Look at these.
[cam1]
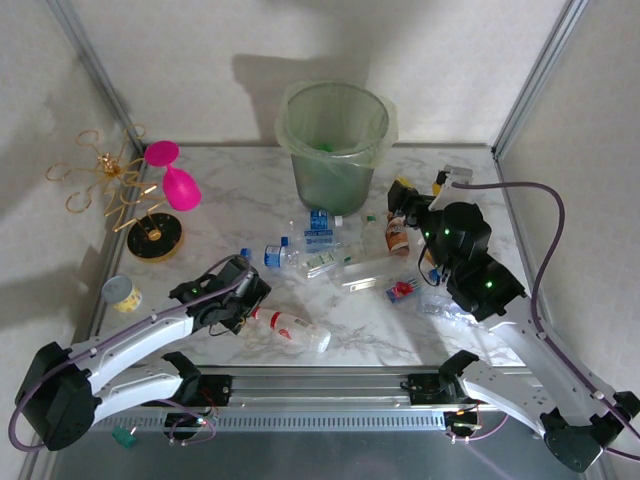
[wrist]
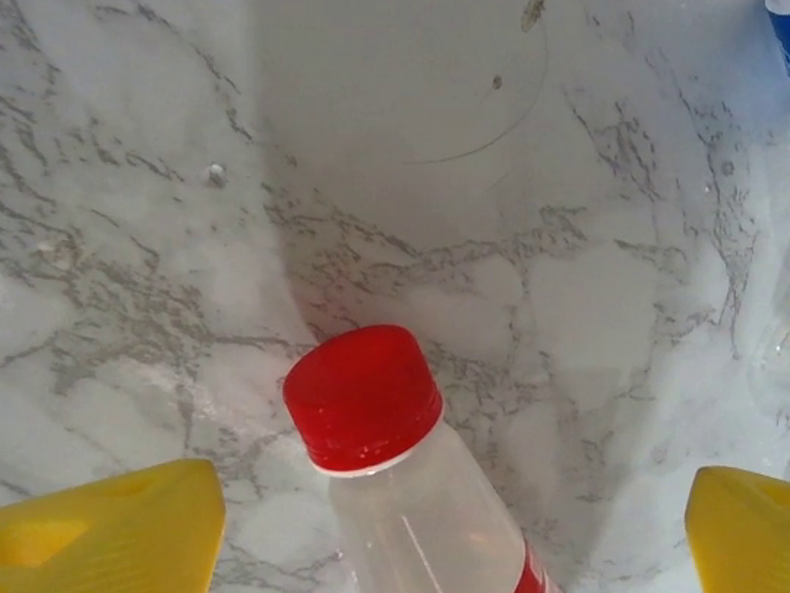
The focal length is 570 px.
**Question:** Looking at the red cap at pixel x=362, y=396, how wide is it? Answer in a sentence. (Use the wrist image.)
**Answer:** The real-world width of the red cap at pixel x=362, y=396 is close to 1.1 inches.

